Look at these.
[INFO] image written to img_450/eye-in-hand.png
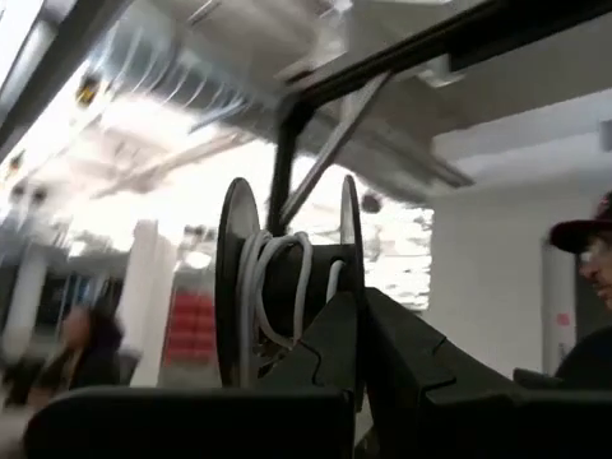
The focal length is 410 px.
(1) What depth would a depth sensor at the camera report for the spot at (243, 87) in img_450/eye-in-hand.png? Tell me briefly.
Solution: The depth is 285 cm.
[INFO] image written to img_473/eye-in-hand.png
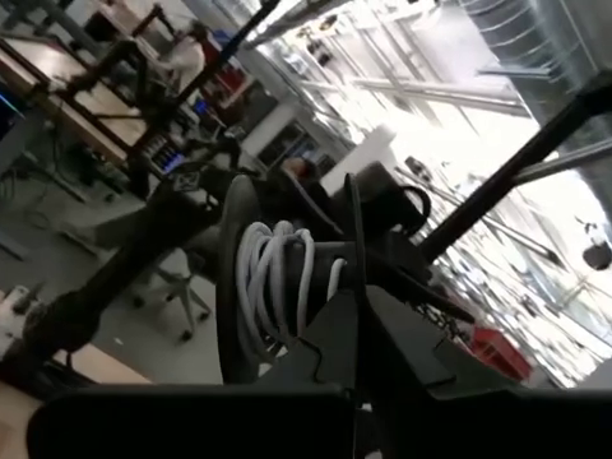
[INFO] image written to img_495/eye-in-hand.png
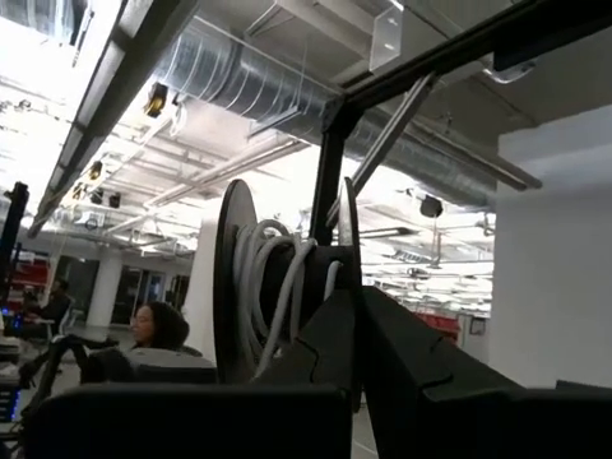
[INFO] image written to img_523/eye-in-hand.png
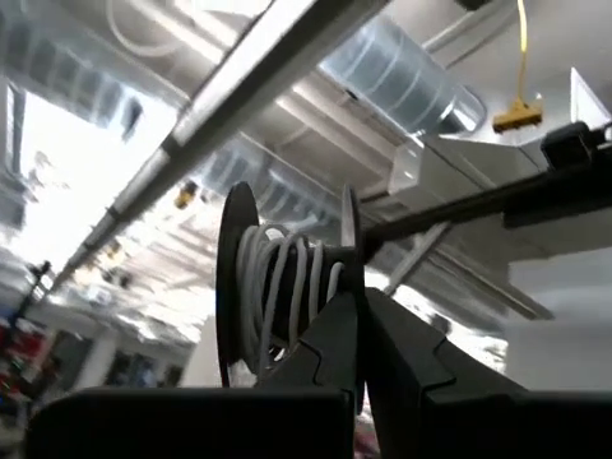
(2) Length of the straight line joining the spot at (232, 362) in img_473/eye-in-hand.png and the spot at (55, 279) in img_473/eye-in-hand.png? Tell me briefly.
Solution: 252 cm or so.
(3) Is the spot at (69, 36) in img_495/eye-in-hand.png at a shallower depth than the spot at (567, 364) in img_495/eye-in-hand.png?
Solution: yes
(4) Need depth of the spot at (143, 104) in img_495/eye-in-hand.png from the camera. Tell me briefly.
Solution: Close to 361 cm.
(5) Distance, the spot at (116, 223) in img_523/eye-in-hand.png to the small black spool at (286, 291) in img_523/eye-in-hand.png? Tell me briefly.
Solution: Close to 317 cm.
